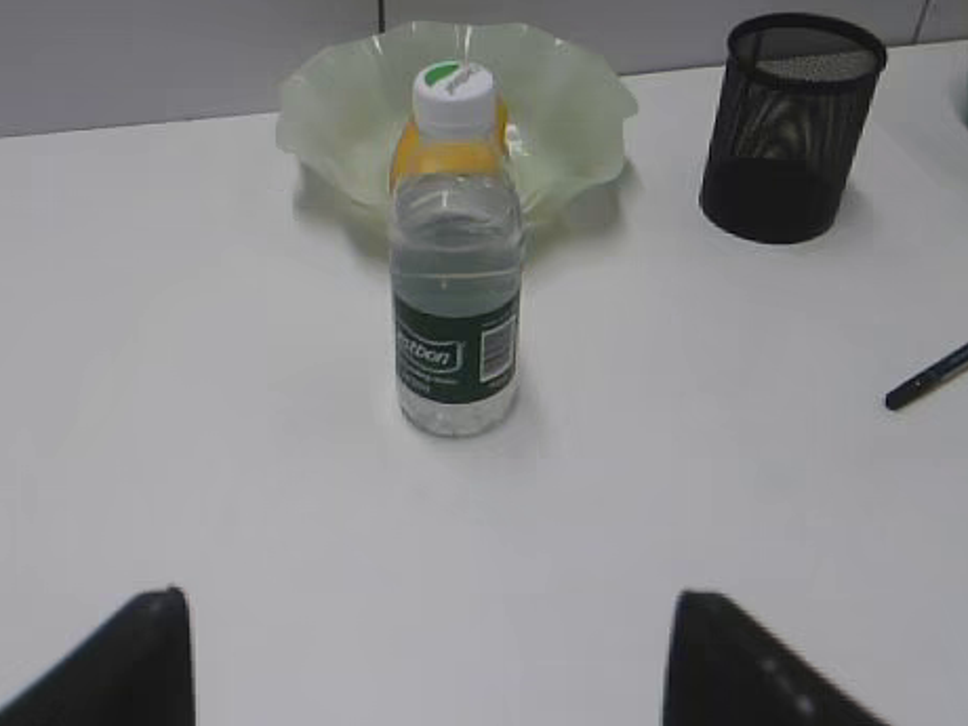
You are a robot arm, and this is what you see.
What's the camera depth reading for the pen holder?
a: 31.0 in b: 21.9 in c: 43.8 in d: 15.5 in
=> b: 21.9 in
the pen holder how wide
a: 0.3 in b: 0.6 in c: 3.0 in d: 1.4 in
=> c: 3.0 in
Distance of the bottle from the lens?
a: 3.7 in b: 7.9 in c: 16.9 in d: 36.2 in
=> c: 16.9 in
What length does the pen holder have?
a: 3.3 in b: 5.1 in c: 11.8 in d: 7.7 in
=> b: 5.1 in
